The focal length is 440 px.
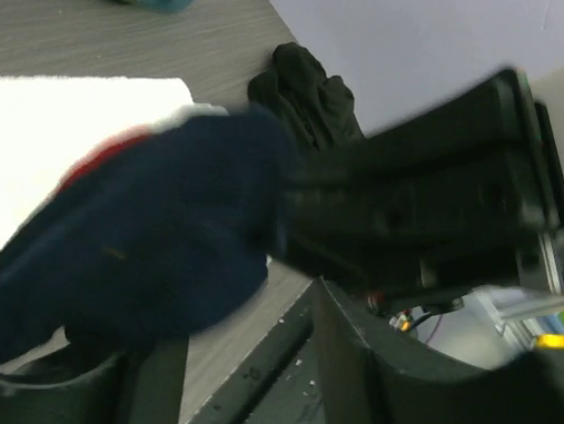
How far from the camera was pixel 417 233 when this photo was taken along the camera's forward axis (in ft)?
0.496

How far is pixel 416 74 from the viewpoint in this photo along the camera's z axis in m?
0.778

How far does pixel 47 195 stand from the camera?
1.158 feet

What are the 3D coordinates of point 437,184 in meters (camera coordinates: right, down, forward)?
(0.053, -0.009, 0.151)

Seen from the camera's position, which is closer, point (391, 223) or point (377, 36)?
point (391, 223)

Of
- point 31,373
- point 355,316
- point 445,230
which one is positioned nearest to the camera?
point 31,373

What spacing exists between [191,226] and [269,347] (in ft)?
1.367

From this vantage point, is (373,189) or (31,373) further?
(373,189)

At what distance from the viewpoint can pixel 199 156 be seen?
102 millimetres

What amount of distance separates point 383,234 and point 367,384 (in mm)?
86

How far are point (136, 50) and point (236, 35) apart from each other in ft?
0.673

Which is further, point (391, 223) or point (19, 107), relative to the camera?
point (19, 107)

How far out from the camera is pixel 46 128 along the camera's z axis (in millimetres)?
386

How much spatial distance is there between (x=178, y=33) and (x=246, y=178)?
0.570 metres

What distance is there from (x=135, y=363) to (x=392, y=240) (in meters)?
0.105

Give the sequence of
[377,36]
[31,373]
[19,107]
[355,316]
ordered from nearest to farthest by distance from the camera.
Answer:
1. [31,373]
2. [355,316]
3. [19,107]
4. [377,36]

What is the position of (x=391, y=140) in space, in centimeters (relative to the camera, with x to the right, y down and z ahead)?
(4.0, -2.6, 16.4)

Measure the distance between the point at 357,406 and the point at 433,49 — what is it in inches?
30.39

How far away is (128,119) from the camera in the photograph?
17.92 inches

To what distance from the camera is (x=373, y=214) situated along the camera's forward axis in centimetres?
16.0

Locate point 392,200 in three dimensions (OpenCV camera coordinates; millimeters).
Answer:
(39, -4, 158)

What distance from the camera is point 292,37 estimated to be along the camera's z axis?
808 millimetres

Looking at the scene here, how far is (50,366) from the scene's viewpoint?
6.7 cm
